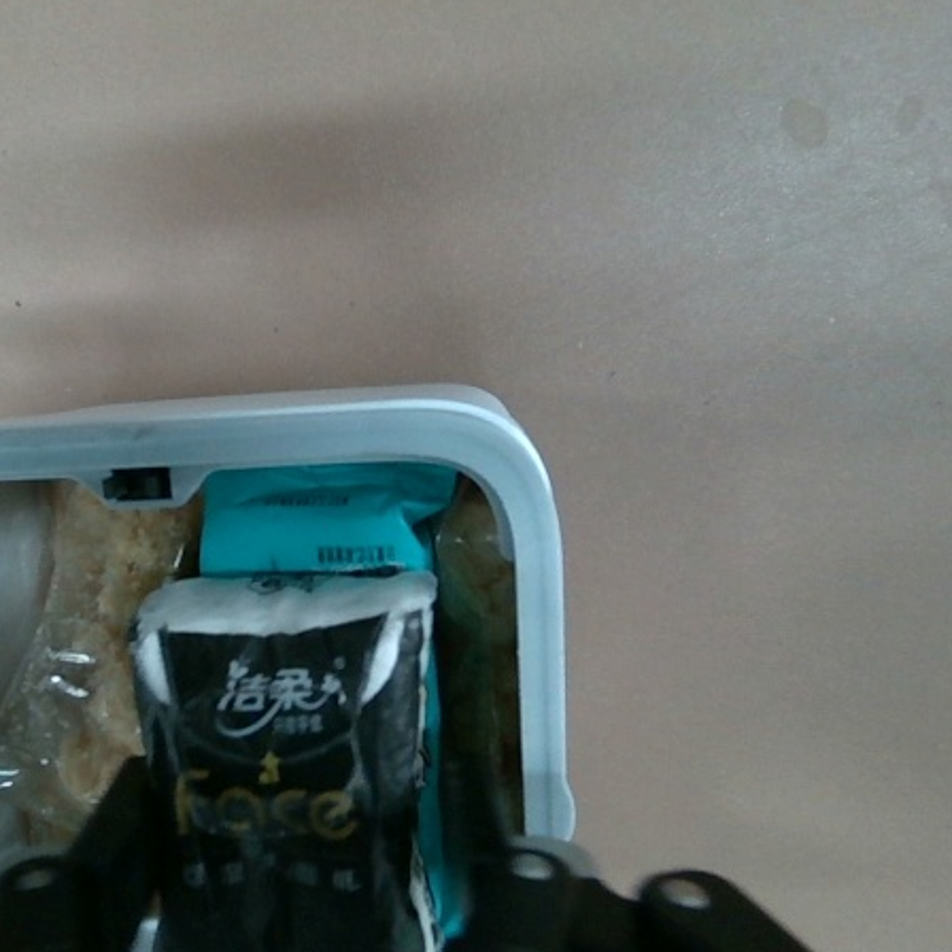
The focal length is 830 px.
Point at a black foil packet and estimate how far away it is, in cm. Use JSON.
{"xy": [285, 797], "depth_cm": 13.8}
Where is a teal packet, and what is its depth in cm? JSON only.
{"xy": [311, 532], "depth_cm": 16.2}
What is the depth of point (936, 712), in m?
0.254
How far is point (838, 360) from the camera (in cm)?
23.8
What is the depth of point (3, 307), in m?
0.267
